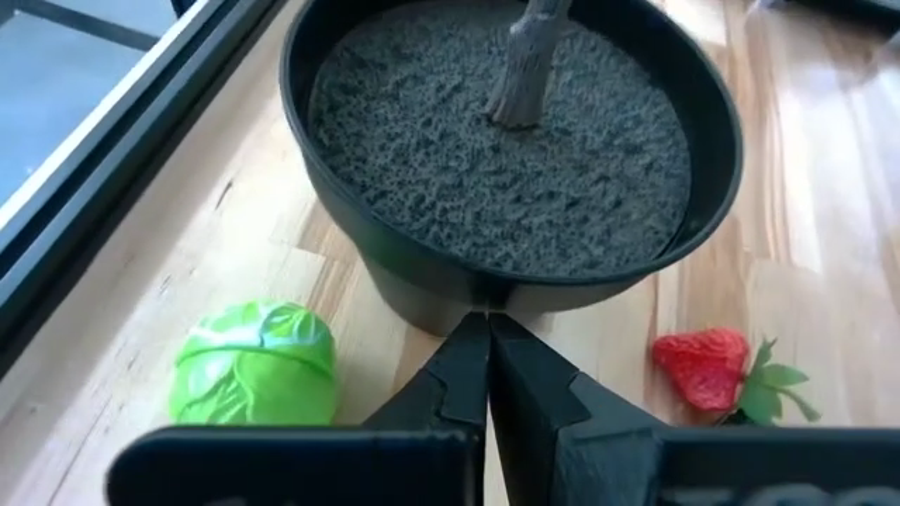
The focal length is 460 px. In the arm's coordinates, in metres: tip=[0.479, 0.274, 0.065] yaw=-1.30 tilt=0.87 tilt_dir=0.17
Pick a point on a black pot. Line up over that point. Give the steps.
Black pot: at (398, 257)
Where the gripper would land: (495, 336)
Error right in the image ≈ -0.024 m
Error up in the image ≈ 0.011 m
Image right, in the arm's axes = (cos(yaw), sin(yaw)) = (cos(-1.30), sin(-1.30)) = (0.267, -0.964)
Image up, in the arm's axes = (-sin(yaw), cos(yaw)) = (0.964, 0.267)
Move = error right × image right + error up × image up = -0.024 × (0.267, -0.964) + 0.011 × (0.964, 0.267) = (0.004, 0.026) m
Goal = tip + move = (0.479, 0.274) + (0.004, 0.026) = (0.483, 0.300) m
Distance to move = √(0.004² + 0.026²) = 0.026 m
Lined up before the move (within 0.02 m)? 0.026 ≥ 0.02, so no
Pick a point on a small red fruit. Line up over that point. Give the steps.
Small red fruit: at (701, 357)
Where the gripper would land: (495, 336)
Error right in the image ≈ 0.091 m
Error up in the image ≈ 0.015 m (measured in the arm's xy plane; from this camera angle, the point appears below the landing spot)
Image right, in the arm's axes = (cos(yaw), sin(yaw)) = (cos(-1.30), sin(-1.30)) = (0.267, -0.964)
Image up, in the arm's axes = (-sin(yaw), cos(yaw)) = (0.964, 0.267)
Move = error right × image right + error up × image up = 0.091 × (0.267, -0.964) + 0.015 × (0.964, 0.267) = (0.039, -0.084) m
Goal = tip + move = (0.479, 0.274) + (0.039, -0.084) = (0.518, 0.190) m
Distance to move = √(0.039² + (-0.084)²) = 0.093 m
Lined up before the move (within 0.02 m)? 0.093 ≥ 0.02, so no
